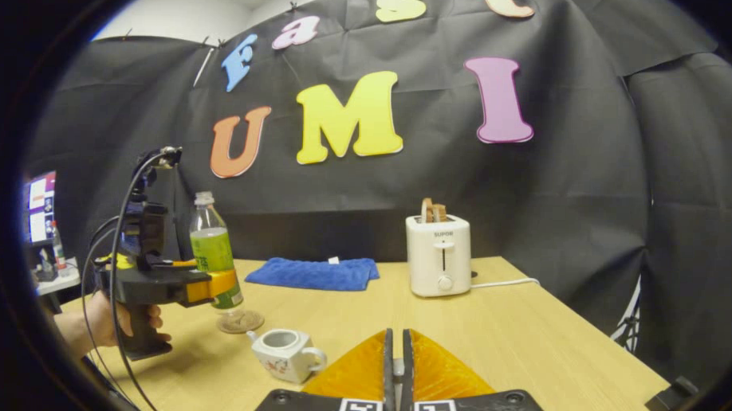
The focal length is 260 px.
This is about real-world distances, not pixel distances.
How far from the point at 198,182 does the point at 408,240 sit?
0.987m

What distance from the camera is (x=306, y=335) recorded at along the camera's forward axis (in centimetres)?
25.2

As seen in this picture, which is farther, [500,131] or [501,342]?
[500,131]

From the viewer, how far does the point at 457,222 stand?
46.6 cm

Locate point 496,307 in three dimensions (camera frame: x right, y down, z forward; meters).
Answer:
(0.225, 0.205, 0.370)

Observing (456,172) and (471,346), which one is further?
(456,172)

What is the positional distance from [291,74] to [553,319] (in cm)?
114.5

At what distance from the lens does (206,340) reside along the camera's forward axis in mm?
299

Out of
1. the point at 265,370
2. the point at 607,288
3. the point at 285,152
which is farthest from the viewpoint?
the point at 285,152

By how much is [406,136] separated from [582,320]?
0.658 meters

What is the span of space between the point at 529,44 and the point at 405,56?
1.364 ft

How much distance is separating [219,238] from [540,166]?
2.389ft

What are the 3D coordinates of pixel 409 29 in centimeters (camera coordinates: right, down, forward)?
(12.1, -72.7, 69.6)

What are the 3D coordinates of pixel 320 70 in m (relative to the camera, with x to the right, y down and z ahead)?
(-0.188, -0.564, 0.804)

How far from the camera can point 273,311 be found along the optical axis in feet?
1.430

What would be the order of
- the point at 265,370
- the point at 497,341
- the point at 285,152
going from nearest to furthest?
the point at 265,370 → the point at 497,341 → the point at 285,152

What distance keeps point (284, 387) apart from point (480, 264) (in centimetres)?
59.2

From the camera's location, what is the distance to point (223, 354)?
0.269m

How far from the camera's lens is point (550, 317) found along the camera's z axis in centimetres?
28.5

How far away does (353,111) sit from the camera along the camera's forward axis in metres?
0.753

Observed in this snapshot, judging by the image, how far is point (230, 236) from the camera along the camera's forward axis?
90.8 cm

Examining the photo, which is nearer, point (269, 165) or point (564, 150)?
point (564, 150)

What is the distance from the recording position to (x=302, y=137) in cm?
81.5
